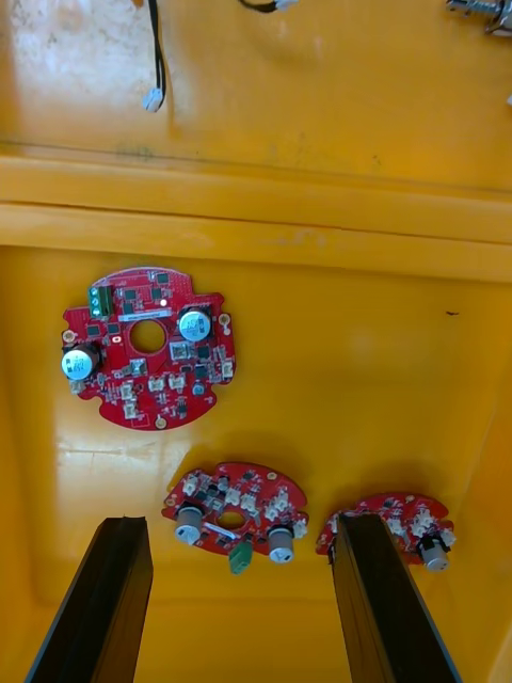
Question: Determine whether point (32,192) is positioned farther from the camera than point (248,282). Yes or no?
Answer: no

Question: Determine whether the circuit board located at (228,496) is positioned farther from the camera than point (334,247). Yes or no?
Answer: yes

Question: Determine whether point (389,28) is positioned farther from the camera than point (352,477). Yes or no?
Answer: no

